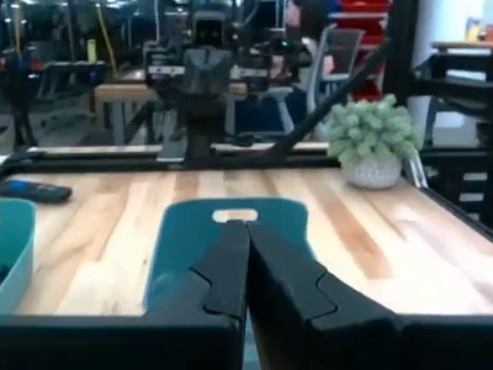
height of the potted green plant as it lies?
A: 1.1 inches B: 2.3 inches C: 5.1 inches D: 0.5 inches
C
